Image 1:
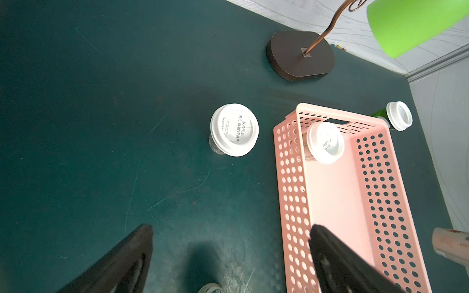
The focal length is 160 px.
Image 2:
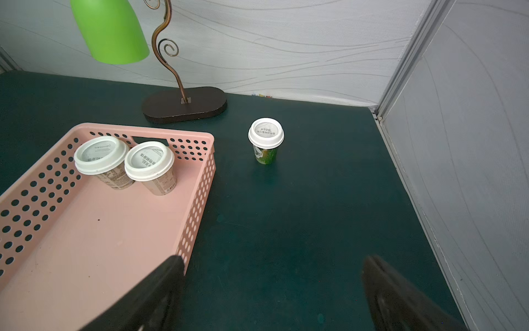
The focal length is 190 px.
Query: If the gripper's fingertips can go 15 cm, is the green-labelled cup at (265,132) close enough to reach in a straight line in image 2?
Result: no
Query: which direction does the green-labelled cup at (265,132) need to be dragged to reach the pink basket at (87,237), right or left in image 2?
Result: left
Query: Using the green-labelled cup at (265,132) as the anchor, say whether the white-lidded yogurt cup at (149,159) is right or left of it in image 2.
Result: left
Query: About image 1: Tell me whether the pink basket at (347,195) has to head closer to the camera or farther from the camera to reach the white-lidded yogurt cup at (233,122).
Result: closer
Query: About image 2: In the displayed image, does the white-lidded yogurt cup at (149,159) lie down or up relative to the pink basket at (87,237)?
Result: up
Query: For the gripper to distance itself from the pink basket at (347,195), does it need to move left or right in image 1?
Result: left
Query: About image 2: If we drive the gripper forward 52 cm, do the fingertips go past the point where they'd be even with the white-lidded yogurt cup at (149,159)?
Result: yes
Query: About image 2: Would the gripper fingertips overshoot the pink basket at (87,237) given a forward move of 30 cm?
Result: yes
